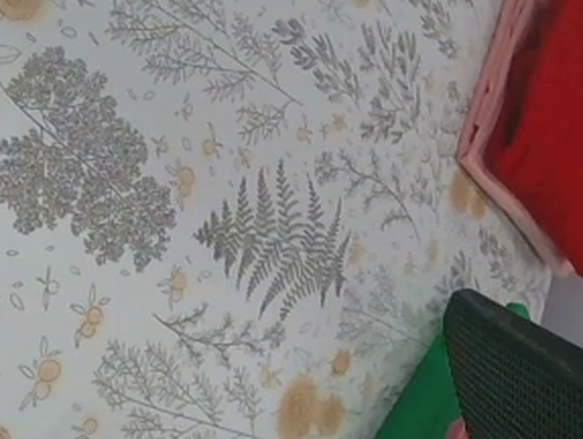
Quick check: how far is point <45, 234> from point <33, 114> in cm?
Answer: 5.8 cm.
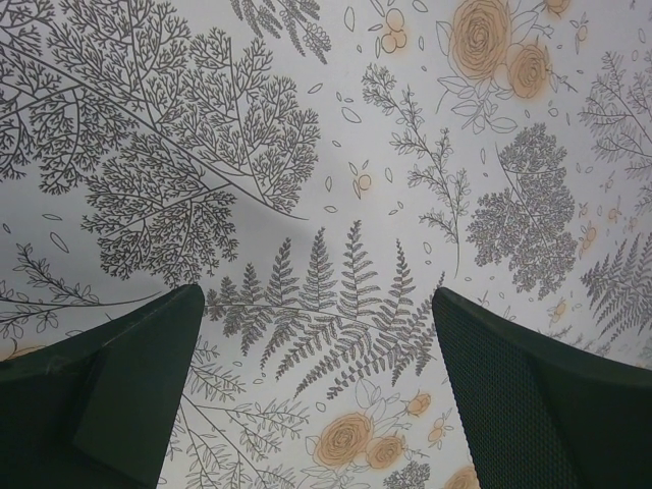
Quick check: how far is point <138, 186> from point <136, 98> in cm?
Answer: 3.2 cm.
